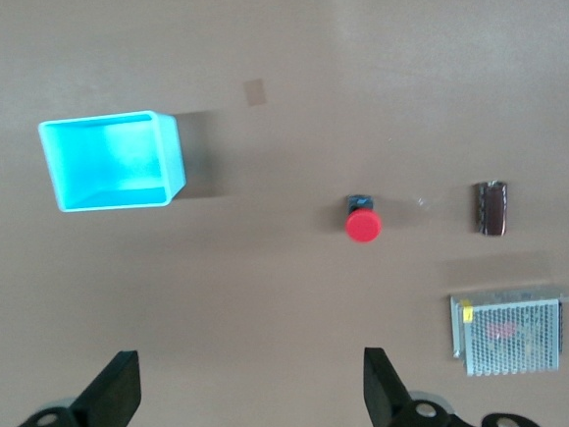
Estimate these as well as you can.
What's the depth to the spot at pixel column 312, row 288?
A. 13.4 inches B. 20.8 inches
B
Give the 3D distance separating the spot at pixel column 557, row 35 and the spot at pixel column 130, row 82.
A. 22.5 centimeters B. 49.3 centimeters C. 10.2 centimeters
B
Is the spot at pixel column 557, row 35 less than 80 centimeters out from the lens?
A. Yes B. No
A
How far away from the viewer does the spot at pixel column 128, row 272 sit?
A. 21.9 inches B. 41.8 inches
A
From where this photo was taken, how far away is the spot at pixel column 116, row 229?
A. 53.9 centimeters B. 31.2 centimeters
A
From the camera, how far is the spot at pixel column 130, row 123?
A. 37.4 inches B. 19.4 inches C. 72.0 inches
B
